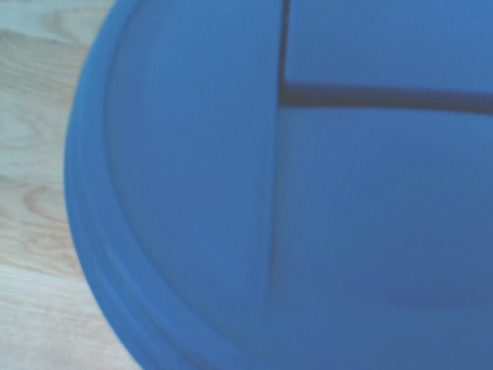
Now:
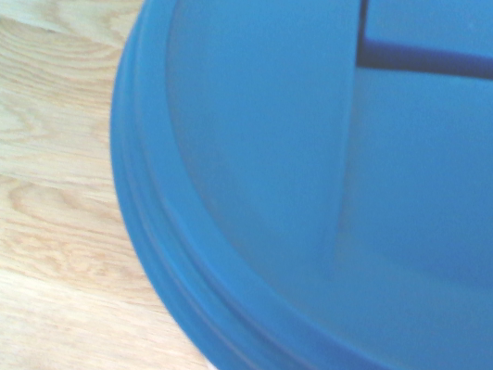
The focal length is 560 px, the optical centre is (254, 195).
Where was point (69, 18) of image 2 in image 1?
[72, 28]
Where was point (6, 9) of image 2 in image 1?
[12, 24]
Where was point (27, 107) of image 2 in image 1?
[37, 114]
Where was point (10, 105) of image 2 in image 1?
[21, 113]
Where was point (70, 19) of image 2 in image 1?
[74, 29]
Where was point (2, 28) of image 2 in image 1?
[9, 41]
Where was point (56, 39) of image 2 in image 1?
[61, 48]
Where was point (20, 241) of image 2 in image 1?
[37, 241]
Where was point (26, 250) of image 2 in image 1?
[43, 249]
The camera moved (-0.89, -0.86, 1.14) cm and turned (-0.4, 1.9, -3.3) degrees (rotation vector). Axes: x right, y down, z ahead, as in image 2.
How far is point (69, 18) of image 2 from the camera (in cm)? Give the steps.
Same point in image 1: (72, 28)
Lens distortion: small
With the camera's turn undone = (72, 28) rotated by (0.4, -1.9, 3.3) degrees = (61, 11)
Disparity in x = 61 - 69 = -8 px, too small to triangulate
Depth by eye ≈ 35.9 cm
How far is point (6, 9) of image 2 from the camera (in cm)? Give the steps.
Same point in image 1: (12, 24)
Lens distortion: small
With the camera's turn undone = (12, 24) rotated by (0.4, -1.9, 3.3) degrees = (0, 3)
Disparity in x = 0 - 6 = -6 px, too small to triangulate
Depth by eye ≈ 35.8 cm
